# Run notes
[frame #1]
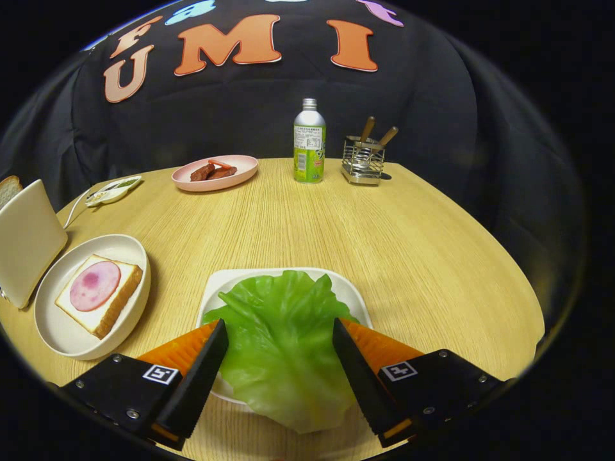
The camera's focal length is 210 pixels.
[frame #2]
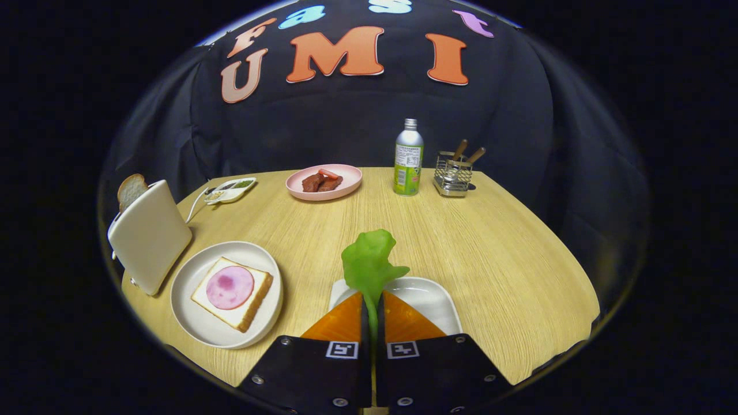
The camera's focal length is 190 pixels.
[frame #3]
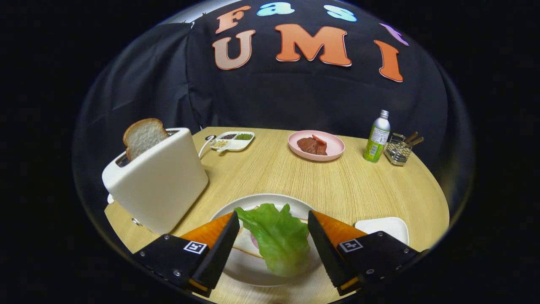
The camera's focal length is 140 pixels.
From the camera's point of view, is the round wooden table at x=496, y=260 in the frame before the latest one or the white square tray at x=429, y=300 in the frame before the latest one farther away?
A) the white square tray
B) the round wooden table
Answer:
B
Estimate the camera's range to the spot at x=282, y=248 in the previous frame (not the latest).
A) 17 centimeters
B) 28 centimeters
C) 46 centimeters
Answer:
B
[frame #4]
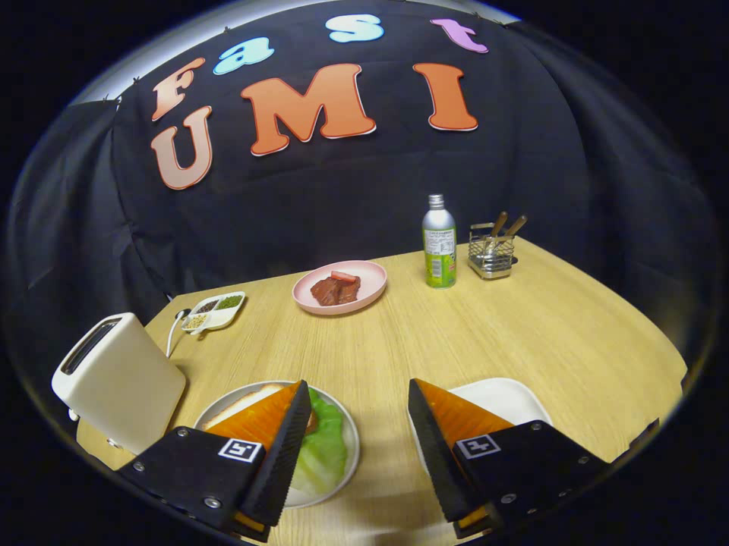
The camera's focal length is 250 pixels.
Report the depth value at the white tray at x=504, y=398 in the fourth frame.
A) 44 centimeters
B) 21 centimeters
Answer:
B
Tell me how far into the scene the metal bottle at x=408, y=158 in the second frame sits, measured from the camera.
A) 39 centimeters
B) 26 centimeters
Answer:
A
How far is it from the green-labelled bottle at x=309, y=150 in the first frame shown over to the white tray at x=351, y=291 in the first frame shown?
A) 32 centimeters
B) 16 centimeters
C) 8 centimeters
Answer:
A
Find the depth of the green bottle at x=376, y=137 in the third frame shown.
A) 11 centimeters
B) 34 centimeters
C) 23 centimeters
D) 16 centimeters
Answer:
B
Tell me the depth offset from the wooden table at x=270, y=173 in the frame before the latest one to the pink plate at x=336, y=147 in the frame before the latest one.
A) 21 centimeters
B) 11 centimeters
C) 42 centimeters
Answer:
B
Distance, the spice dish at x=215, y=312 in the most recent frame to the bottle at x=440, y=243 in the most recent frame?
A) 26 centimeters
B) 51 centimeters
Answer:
B
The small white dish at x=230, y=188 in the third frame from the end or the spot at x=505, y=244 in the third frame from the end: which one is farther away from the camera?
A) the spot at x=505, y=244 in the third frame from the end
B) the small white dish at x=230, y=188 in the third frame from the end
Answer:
B
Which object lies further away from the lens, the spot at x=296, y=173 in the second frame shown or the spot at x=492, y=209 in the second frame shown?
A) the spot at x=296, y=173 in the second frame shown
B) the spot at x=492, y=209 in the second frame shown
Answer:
A
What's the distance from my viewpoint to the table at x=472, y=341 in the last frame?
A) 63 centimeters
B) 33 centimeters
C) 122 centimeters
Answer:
B
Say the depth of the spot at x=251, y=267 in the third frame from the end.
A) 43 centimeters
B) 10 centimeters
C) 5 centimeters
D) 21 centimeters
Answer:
D
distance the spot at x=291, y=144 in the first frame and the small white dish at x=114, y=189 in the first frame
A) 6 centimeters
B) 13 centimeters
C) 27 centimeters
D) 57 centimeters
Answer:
D
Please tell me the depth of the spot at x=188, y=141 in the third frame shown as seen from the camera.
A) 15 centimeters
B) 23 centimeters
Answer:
B
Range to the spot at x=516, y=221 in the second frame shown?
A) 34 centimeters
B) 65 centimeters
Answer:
A
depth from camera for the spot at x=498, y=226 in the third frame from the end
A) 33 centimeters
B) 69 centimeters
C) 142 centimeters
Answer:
A
